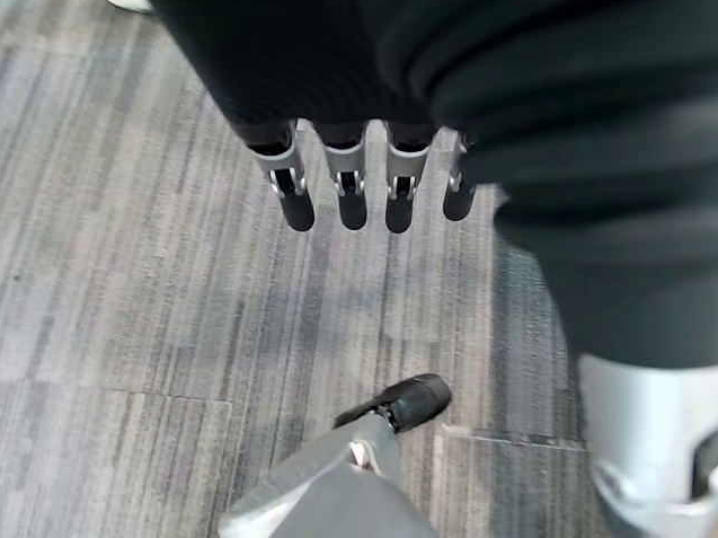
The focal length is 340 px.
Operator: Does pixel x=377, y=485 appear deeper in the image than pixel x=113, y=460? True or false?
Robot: false
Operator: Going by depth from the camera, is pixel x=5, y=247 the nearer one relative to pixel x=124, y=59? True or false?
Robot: true
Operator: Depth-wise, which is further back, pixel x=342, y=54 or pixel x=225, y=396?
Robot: pixel x=225, y=396
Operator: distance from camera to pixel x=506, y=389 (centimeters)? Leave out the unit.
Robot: 54.7
